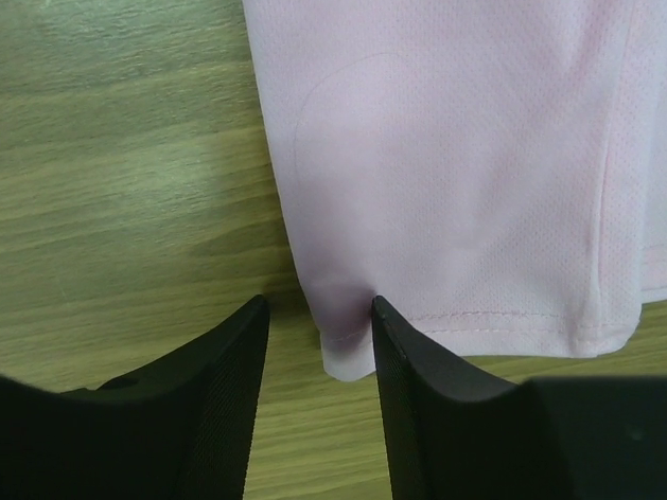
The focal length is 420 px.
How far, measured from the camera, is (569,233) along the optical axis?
0.13 m

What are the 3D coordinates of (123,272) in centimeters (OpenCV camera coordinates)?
(-7.2, 0.8, 14.1)

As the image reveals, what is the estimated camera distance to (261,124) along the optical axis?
120mm

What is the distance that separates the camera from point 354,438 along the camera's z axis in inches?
7.75

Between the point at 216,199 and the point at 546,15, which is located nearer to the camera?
the point at 546,15

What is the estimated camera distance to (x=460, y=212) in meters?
0.13

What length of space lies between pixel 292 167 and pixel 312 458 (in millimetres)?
150

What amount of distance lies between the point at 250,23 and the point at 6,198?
0.09m

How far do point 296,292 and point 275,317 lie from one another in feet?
0.04

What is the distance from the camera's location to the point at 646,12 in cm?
10.5

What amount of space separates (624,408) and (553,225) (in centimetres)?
11.4

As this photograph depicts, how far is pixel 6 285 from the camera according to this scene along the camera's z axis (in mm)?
140

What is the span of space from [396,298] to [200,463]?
0.290ft

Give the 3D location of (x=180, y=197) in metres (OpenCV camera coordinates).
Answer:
(-0.048, -0.016, 0.129)

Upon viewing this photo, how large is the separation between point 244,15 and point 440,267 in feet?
0.32

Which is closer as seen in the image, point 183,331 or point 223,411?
point 223,411

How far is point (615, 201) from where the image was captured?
0.417 ft

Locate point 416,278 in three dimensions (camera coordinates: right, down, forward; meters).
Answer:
(0.029, 0.010, 0.146)

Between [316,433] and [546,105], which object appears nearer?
[546,105]

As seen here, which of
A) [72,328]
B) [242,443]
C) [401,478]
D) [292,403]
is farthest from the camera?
[292,403]

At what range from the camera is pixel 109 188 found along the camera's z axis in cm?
12.6

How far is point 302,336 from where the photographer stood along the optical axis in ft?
0.53

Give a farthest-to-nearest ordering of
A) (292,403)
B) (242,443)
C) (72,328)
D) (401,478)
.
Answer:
(292,403) > (72,328) > (242,443) > (401,478)
